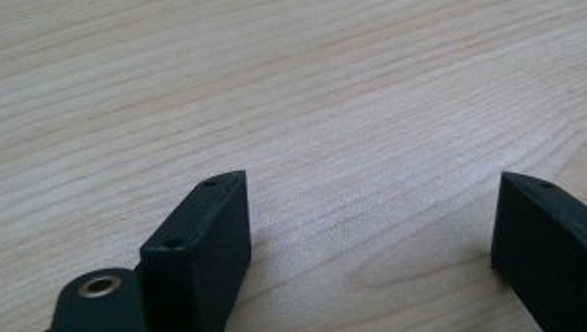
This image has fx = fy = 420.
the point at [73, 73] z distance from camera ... 6 in
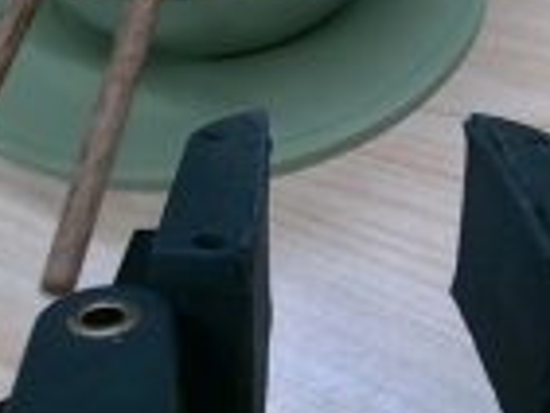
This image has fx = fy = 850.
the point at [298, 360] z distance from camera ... 6 in
